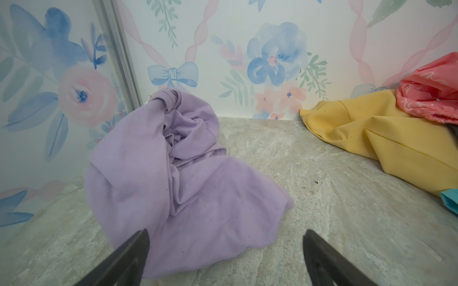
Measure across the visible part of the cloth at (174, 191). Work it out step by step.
Actual span ≈ 19.4 cm
Edge pixels: (116, 126), (233, 257)
Apparent span = √((233 - 116)² + (257 - 126)²) = 176 px
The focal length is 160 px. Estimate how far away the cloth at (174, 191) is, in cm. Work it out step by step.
Depth = focal length · actual span / apparent span = 160 · 19.4 / 176 = 17.6 cm
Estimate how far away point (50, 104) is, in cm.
28.0
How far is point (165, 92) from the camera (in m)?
0.25
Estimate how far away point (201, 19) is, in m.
0.38
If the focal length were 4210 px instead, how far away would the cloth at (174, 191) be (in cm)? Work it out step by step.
Depth = focal length · actual span / apparent span = 4210 · 19.4 / 176 = 464.1 cm
